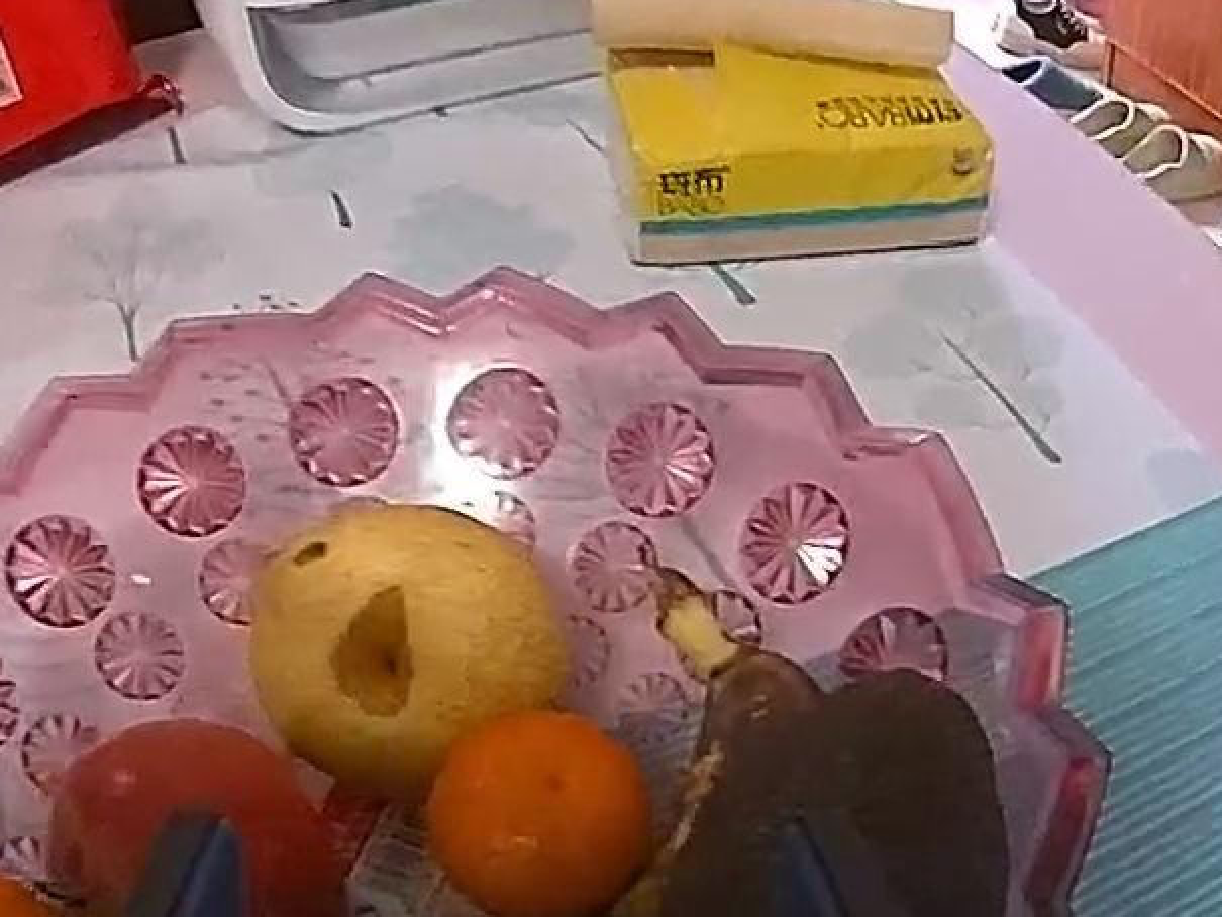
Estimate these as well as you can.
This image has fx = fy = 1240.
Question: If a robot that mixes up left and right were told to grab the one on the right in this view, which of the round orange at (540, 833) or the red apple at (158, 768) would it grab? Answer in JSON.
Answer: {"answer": "the red apple"}

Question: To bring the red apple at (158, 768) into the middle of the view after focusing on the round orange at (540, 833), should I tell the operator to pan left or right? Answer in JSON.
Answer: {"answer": "left"}

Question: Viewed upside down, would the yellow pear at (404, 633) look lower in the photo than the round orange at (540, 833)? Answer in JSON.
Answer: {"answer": "yes"}

